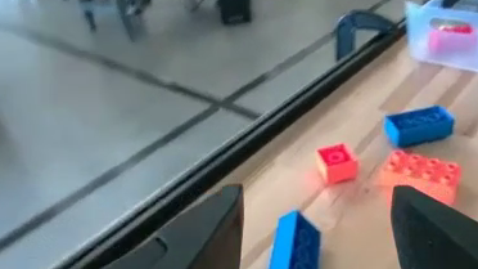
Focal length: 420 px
Pushing the orange block at (420, 170) away from the small red block at (337, 162): left or right, camera view? right
If this photo were printed as a transparency, would the orange block at (420, 170) appear on the right or left when viewed face-down? left
